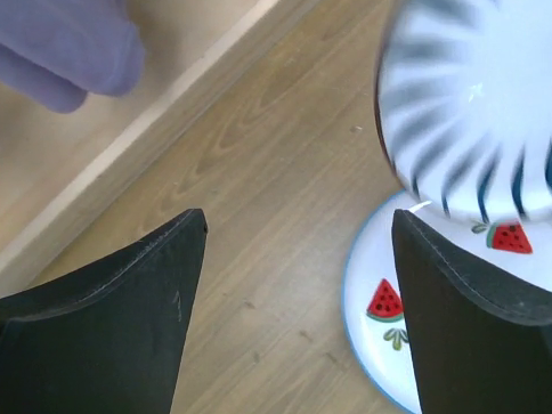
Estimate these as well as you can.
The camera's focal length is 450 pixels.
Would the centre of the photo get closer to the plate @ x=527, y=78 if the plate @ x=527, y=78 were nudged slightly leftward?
Yes.

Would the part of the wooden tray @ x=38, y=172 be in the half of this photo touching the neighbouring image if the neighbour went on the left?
Yes.

